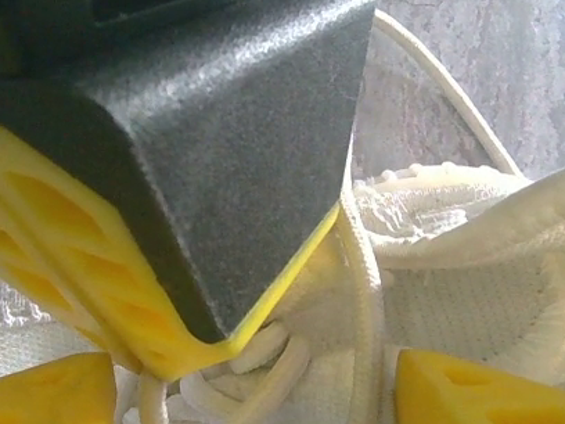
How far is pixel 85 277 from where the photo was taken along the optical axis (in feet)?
0.221

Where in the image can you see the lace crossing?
(274,341)

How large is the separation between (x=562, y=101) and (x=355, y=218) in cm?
14.2

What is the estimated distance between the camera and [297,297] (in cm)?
11.1

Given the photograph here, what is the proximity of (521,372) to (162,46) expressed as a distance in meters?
0.104

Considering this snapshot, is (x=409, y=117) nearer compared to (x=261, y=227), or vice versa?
(x=261, y=227)

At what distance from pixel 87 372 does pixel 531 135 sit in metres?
0.176

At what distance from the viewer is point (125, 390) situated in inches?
4.58

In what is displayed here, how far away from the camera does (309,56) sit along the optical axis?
6.4cm

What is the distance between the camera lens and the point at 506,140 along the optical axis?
0.646 feet

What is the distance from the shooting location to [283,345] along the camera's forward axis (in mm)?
110

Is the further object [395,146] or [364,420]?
[395,146]

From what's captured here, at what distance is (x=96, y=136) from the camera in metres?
0.041

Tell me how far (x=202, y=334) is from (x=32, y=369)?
0.114 feet

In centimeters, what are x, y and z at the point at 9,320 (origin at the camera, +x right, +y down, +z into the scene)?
(-6.4, 2.5, 12.4)

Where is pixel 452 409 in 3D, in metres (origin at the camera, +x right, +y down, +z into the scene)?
(0.022, 0.025, 0.072)

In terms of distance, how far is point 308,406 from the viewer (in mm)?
109

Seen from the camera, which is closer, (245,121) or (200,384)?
(245,121)
